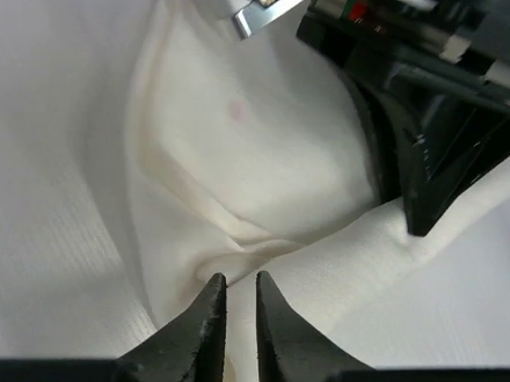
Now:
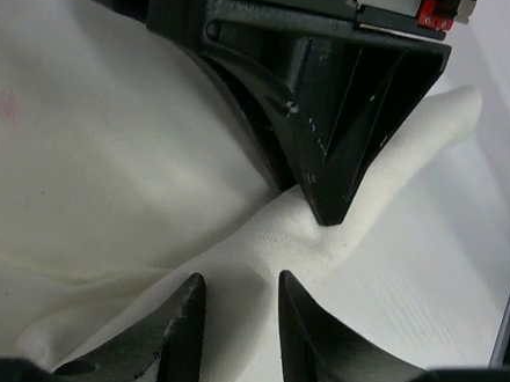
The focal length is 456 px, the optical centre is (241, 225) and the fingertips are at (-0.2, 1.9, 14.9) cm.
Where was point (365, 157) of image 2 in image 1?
[459, 187]
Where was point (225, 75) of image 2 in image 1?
[374, 107]
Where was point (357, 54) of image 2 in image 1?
[471, 111]
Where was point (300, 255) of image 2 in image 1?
[393, 252]
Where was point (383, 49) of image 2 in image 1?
[493, 112]
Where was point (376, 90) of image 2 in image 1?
[480, 139]
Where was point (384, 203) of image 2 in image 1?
[462, 226]
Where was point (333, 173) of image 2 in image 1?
[430, 195]
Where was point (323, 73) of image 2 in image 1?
[445, 120]
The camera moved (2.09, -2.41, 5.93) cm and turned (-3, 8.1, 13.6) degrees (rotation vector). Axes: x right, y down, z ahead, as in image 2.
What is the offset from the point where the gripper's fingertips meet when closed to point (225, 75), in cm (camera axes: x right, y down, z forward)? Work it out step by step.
Same point in image 1: (374, 107)
Lens distortion: small
Without the rotation = (374, 107) rotated by (3, -8.1, -13.6) degrees = (275, 64)
Parallax in x = 275 − 225 = 50 px
Pixels from centre = 275 − 241 = 34 px
Depth = (focal length × move right − pixels from centre × move ahead) / parallax = (456 × 2.09 − 34 × 5.93) / 50 = (953.04 − 201.62) / 50 = 751.42 / 50 = 15.0 cm
Right of the camera = (x − centre x) × depth / focal length = (225 − 241) × 15.0 / 456 = -0.5 cm
Down from the camera = (y − centre y) × depth / focal length = (75 − 225) × 15.0 / 456 = -4.9 cm
From the fingertips = (right, down, depth) − fingertips = (-0.5, -4.9, 15.0) − (-0.2, 1.9, 14.9) = (-0.3, -6.8, 0.1) cm
Between the fingers? no
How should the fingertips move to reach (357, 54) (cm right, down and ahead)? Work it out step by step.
Same point in image 1: (471, 111)
Lens distortion: too large to triangulate
Depth by eye ≈ 14.2 cm
Right of the camera = (x − centre x) × depth / focal length = (357 − 241) × 14.2 / 456 = 3.6 cm
Down from the camera = (y − centre y) × depth / focal length = (54 − 225) × 14.2 / 456 = -5.3 cm
From the fingertips = (right, down, depth) − fingertips = (3.6, -5.3, 14.2) − (-0.2, 1.9, 14.9) = (3.8, -7.2, -0.7) cm
Between the fingers? no
